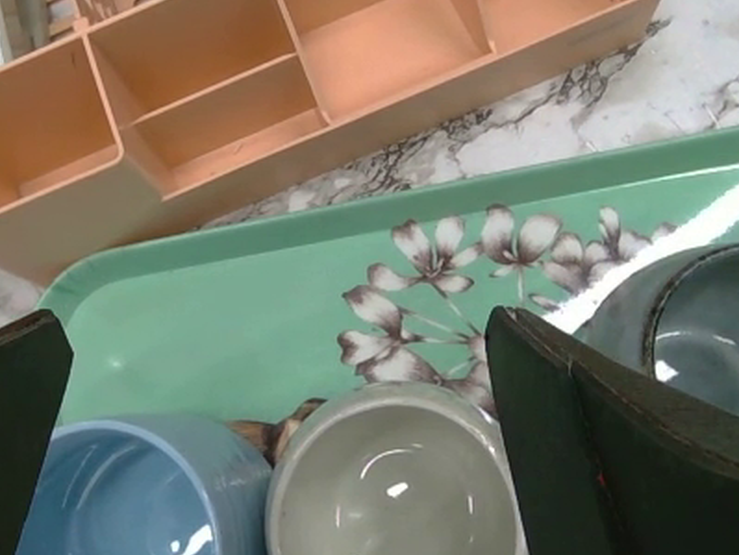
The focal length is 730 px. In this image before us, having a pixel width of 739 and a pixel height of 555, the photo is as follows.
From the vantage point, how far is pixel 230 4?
30.2cm

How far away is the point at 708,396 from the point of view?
301mm

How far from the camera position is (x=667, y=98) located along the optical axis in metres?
0.351

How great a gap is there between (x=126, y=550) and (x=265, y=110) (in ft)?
0.677

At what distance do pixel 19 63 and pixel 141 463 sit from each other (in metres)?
0.179

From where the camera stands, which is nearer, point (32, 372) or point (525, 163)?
point (32, 372)

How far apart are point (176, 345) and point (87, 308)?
0.050 metres

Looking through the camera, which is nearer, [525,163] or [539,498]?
[539,498]

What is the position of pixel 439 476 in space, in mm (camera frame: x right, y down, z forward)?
(28, 81, 305)

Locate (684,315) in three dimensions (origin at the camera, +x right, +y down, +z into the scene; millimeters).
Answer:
(125, 15, 300)

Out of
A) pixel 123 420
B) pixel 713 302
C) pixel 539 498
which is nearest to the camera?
pixel 539 498

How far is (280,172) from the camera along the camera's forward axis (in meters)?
0.337

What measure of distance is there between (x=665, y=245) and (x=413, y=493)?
154 mm

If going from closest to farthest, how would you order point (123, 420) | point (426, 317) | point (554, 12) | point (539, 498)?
point (539, 498)
point (123, 420)
point (426, 317)
point (554, 12)

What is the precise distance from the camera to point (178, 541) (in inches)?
12.30

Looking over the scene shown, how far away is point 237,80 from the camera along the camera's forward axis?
306mm

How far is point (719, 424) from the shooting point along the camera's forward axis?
0.089 metres

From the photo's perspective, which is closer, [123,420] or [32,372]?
[32,372]

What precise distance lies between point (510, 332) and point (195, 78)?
251mm

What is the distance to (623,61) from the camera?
1.172 ft

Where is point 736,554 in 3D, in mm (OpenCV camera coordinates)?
(33, 25, 68)

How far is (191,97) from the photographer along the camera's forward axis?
0.304 metres
